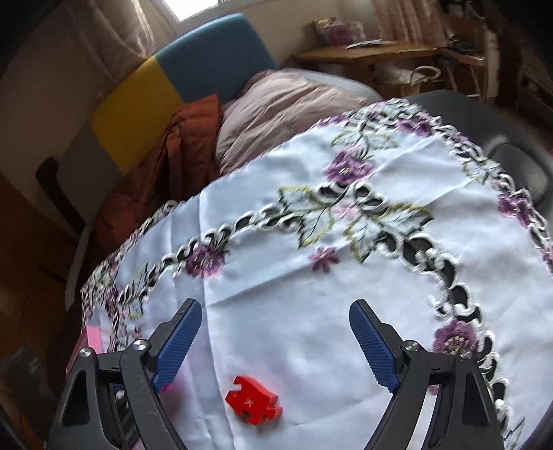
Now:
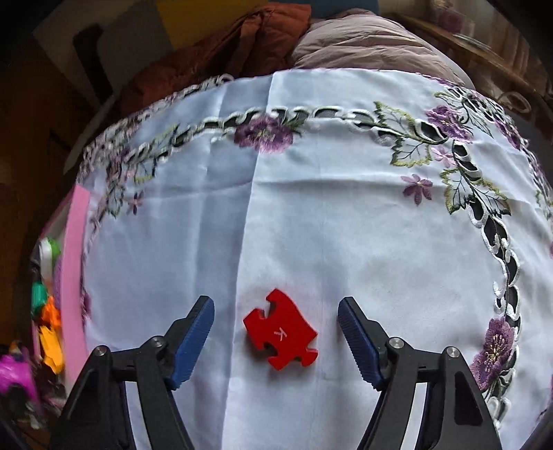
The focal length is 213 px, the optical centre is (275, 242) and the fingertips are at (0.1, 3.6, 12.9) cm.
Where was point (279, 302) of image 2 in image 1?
[243, 382]
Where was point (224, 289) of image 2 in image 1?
[212, 383]
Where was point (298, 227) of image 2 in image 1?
[243, 329]
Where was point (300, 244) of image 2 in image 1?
[248, 340]
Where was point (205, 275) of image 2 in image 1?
[197, 377]
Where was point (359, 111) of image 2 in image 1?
[267, 208]
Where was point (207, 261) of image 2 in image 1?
[196, 367]
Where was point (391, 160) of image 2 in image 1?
[299, 244]
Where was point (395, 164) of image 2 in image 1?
[303, 245]
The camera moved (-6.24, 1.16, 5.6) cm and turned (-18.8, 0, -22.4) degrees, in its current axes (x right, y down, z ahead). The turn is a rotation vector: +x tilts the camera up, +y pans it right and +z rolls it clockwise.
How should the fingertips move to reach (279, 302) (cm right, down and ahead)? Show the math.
In image 1: (243, 382)
Lens distortion: too large to triangulate
Estimated depth ≈ 11.8 cm
Right of the camera = (x - centre x) * depth / focal length = (279 - 275) * 11.8 / 213 = 0.2 cm
Down from the camera = (y - centre y) * depth / focal length = (302 - 242) * 11.8 / 213 = 3.3 cm
From the fingertips = (right, down, depth) - fingertips = (0.2, 3.3, 11.8) - (0.1, 3.6, 12.9) = (0.1, -0.3, -1.1) cm
Would the fingertips close on that exact spot? yes
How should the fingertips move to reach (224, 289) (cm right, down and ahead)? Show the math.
In image 1: (212, 383)
Lens distortion: too large to triangulate
Estimated depth ≈ 14.0 cm
Right of the camera ≈ -3.5 cm
Down from the camera ≈ 3.2 cm
From the fingertips = (right, down, depth) - fingertips = (-3.5, 3.2, 14.0) - (0.1, 3.6, 12.9) = (-3.6, -0.4, 1.1) cm
Would the fingertips close on that exact spot? maybe
